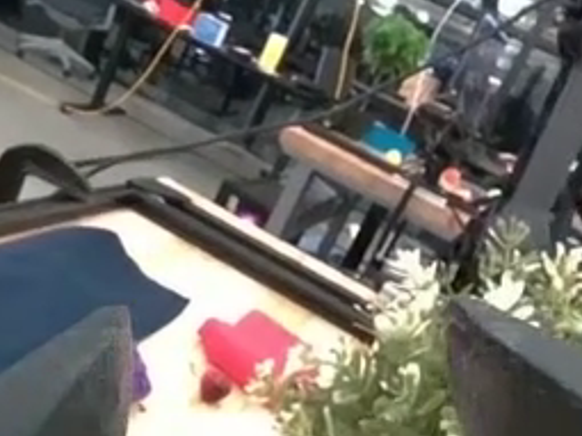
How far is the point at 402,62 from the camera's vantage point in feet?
8.959

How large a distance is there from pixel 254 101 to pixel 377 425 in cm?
432.6

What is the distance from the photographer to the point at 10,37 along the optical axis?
4.704 meters

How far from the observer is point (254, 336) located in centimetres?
59.8

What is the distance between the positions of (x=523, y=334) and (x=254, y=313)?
567mm

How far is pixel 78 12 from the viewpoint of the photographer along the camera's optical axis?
4.634 meters

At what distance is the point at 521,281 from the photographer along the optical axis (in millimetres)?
266

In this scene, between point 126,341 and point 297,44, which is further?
point 297,44

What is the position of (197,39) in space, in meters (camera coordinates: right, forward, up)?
(-0.567, 4.357, 1.059)

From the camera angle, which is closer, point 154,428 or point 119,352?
point 119,352

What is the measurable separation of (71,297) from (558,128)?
0.475 metres

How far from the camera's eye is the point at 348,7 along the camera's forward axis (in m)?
4.462

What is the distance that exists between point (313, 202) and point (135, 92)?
2.678 meters

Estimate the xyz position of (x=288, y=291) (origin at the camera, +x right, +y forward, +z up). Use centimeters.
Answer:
(-0.5, 81.3, -8.0)

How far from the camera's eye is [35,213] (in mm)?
649

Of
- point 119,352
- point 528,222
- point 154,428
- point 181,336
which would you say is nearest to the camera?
point 119,352

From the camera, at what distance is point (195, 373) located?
53.1 cm

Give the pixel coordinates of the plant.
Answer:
(439, 405)
